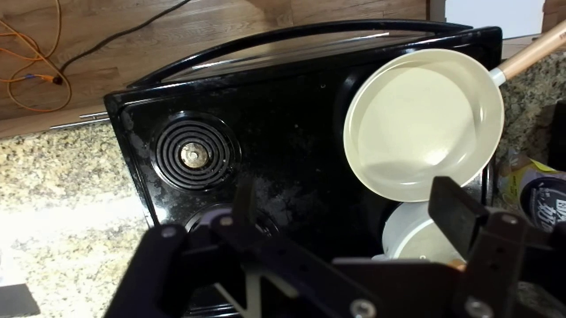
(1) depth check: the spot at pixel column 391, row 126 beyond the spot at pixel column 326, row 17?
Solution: No.
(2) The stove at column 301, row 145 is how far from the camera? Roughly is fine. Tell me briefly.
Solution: About 68 cm from the camera.
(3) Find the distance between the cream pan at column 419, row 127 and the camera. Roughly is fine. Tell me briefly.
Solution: Roughly 66 cm from the viewpoint.
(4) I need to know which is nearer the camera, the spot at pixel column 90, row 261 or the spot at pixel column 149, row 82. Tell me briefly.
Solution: The spot at pixel column 149, row 82, by the look of it.
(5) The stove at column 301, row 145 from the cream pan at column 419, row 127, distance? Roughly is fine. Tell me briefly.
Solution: It's about 24 cm.
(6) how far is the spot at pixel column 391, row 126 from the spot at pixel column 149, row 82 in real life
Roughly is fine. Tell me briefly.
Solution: roughly 50 cm
